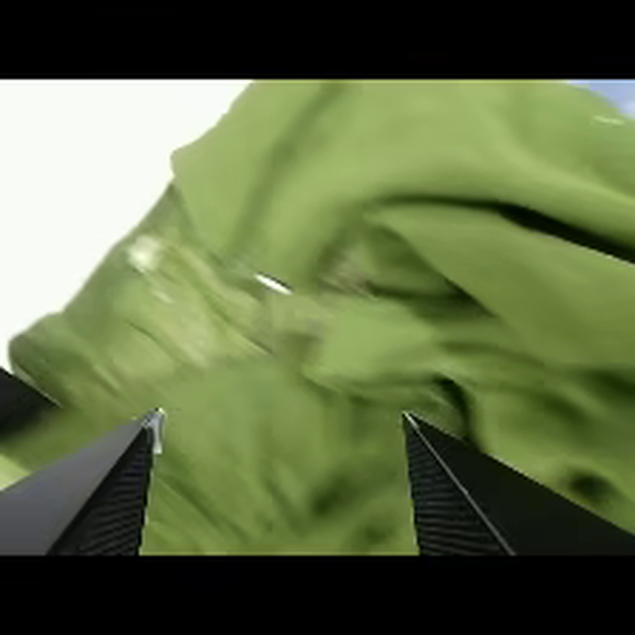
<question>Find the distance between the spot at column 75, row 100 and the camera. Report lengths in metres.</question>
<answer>0.36m</answer>
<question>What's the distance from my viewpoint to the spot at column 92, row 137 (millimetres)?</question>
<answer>358mm</answer>
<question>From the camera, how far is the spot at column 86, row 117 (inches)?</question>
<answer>14in</answer>
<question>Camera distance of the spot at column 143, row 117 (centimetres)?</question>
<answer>34cm</answer>
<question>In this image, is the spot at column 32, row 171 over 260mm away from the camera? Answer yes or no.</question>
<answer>yes</answer>
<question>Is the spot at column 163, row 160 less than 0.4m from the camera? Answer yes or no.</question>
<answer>yes</answer>
